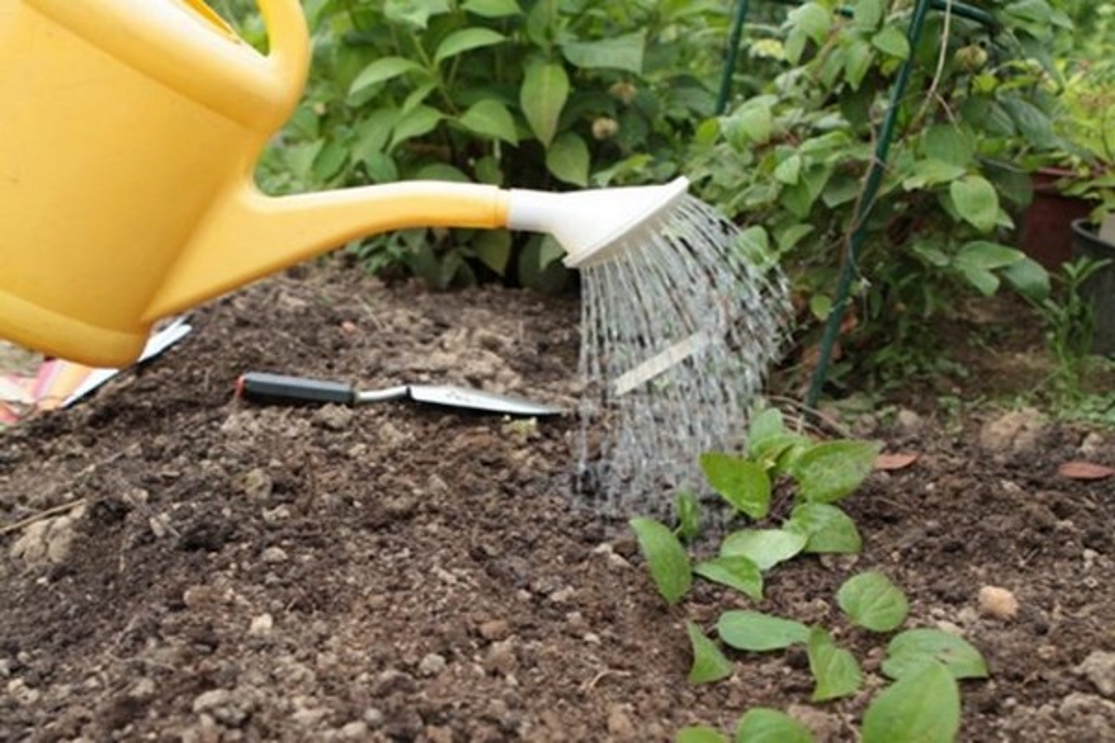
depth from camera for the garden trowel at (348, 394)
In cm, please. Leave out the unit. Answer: 178.9
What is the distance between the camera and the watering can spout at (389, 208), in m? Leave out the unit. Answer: 1.580
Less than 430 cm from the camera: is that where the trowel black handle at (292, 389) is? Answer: Yes.
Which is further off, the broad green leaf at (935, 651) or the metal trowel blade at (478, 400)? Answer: metal trowel blade
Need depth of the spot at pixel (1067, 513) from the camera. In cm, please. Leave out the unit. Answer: 166.1
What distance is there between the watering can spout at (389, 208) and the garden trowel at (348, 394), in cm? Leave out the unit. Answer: 25.5
